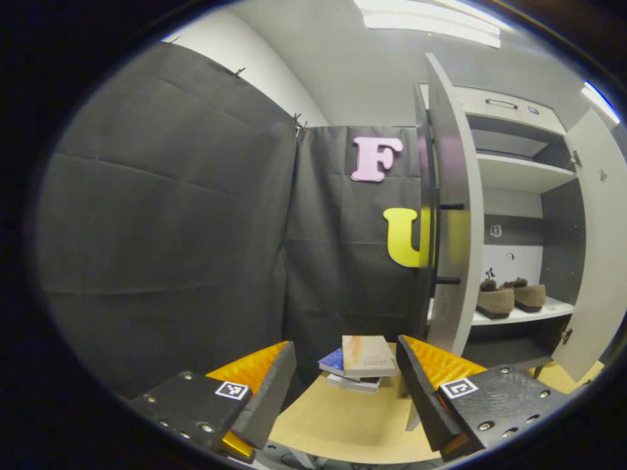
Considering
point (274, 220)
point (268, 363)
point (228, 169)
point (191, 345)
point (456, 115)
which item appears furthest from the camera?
point (274, 220)

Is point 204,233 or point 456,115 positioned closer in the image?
point 456,115

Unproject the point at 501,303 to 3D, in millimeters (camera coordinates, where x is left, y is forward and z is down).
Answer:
(-453, 331, 194)

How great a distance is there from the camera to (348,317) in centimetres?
101.9

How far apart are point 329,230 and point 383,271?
0.370 meters

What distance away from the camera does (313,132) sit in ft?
4.126

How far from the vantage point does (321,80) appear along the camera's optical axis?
185.7 centimetres

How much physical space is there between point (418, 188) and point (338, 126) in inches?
28.11

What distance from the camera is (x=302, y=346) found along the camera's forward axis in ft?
3.506

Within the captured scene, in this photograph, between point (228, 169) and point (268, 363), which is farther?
point (228, 169)

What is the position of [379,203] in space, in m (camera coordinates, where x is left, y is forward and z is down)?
(-0.348, 1.057, -0.189)

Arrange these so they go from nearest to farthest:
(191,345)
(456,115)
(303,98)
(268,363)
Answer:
(268,363), (456,115), (191,345), (303,98)

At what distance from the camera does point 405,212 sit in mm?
992

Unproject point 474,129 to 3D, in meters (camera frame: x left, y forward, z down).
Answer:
(-0.526, 0.461, -0.416)

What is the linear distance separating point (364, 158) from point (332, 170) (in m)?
0.207

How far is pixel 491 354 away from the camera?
0.380 metres

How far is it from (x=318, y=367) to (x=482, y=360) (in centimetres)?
95.9

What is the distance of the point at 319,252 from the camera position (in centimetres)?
109.4

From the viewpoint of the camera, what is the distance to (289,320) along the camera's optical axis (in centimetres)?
109.4

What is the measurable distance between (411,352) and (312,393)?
2.372 ft

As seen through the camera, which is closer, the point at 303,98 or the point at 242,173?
the point at 242,173

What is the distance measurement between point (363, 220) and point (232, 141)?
2.604 feet

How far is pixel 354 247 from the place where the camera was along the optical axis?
1053 mm
